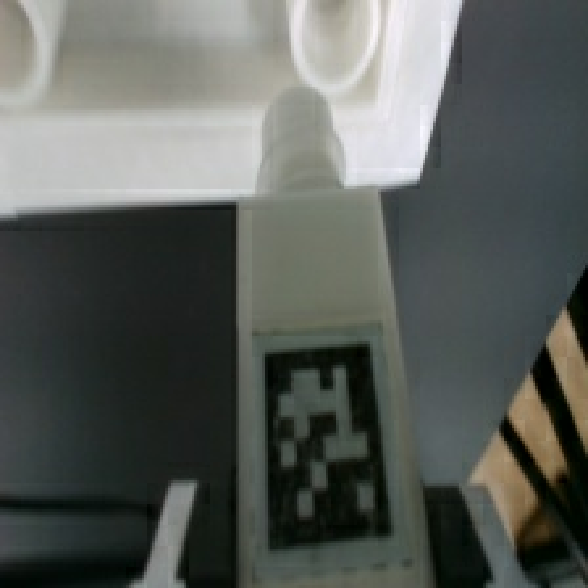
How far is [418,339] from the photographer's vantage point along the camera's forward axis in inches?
11.86

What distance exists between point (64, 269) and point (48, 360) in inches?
2.14

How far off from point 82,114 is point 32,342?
0.446 feet

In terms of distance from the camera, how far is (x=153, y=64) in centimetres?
16.7

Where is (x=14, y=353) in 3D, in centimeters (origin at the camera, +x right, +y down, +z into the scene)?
(-17.3, 2.2, 25.3)

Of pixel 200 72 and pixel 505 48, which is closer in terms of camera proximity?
pixel 200 72

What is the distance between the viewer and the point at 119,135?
6.28 inches

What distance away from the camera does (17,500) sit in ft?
1.10

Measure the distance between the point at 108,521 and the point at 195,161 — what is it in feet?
0.94

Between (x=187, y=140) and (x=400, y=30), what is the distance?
0.08m

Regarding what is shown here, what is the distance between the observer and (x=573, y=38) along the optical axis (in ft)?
0.66

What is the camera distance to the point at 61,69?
16.1 centimetres

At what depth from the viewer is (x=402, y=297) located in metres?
0.28

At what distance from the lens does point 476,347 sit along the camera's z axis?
31.6 centimetres

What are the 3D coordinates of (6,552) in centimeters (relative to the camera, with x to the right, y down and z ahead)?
(-26.9, 13.7, 38.1)

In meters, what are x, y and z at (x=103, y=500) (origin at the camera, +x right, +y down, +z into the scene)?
(-0.167, 0.102, 0.357)

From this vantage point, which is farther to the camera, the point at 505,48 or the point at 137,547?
the point at 137,547

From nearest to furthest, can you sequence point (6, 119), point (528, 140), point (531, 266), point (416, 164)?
point (6, 119), point (416, 164), point (528, 140), point (531, 266)

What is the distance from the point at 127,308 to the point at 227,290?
59 mm

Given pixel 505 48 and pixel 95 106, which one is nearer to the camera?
pixel 95 106

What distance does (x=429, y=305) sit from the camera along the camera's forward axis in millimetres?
284

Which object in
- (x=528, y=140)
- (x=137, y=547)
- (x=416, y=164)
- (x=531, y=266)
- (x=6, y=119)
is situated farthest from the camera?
(x=137, y=547)
